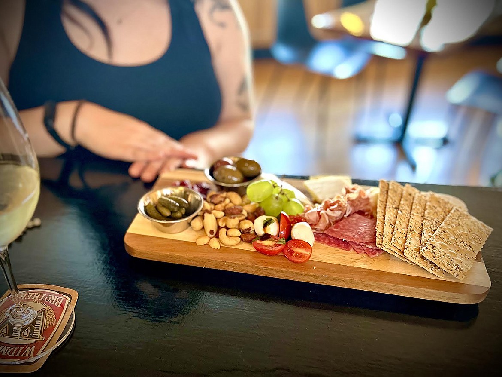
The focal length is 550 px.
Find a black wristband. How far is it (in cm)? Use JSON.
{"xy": [51, 124], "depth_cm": 75.8}
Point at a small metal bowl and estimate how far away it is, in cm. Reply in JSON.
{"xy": [173, 223], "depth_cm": 49.5}
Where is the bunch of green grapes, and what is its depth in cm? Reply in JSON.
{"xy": [274, 198], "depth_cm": 51.9}
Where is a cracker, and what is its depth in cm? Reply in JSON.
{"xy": [416, 236], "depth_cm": 48.2}
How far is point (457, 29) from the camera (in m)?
1.046
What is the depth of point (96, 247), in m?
0.508
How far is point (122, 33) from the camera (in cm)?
74.4
